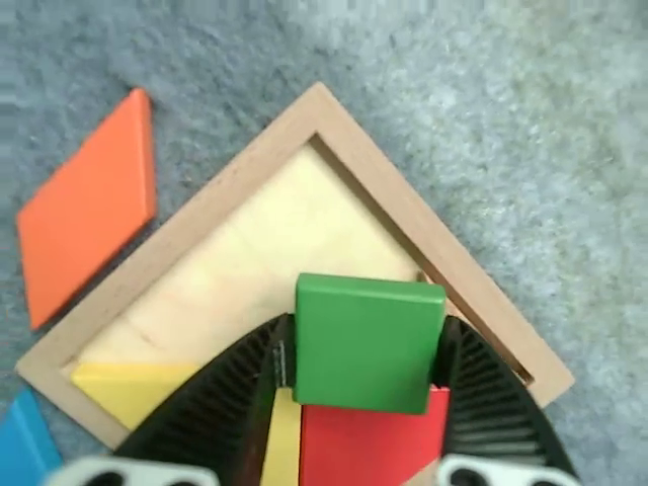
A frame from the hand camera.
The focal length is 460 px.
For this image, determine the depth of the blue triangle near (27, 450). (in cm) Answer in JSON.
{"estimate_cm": 13.6}
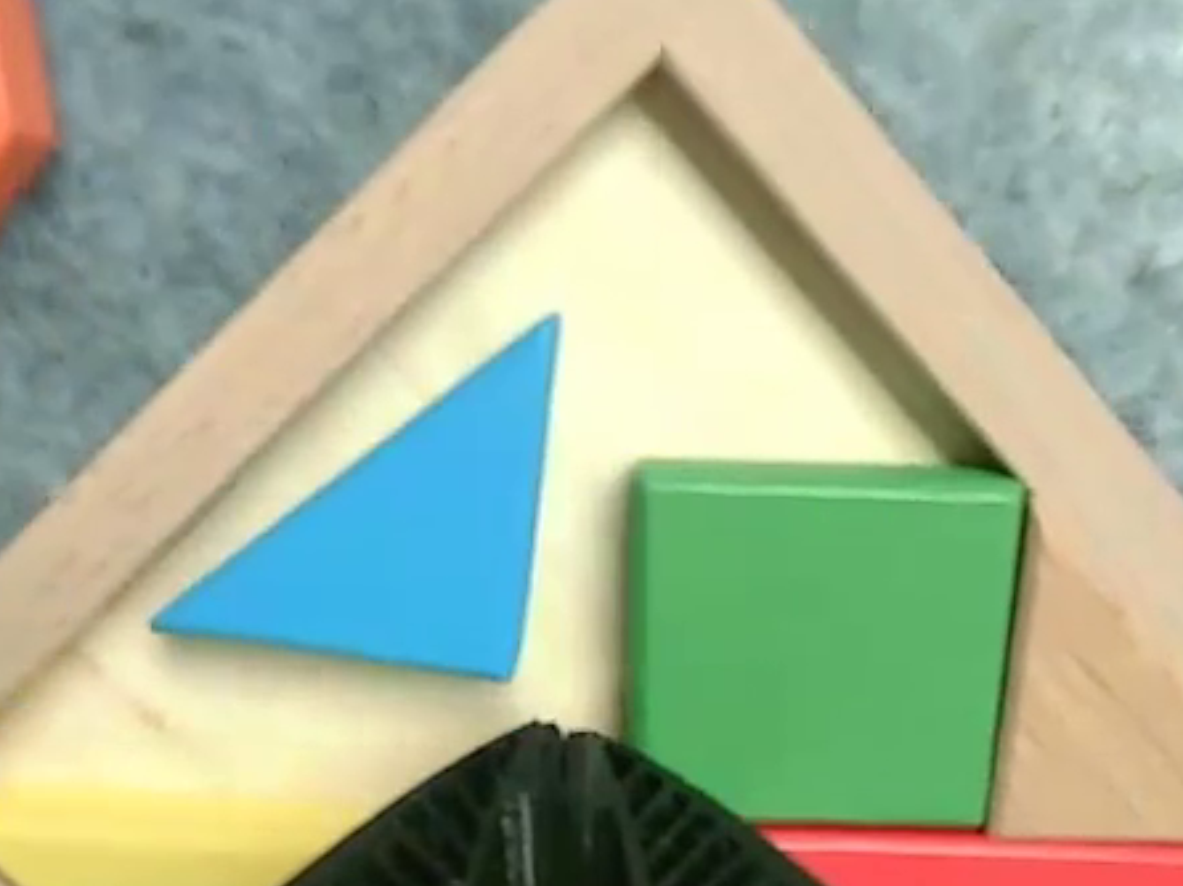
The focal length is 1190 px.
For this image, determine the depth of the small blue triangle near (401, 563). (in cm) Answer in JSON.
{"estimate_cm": 11.1}
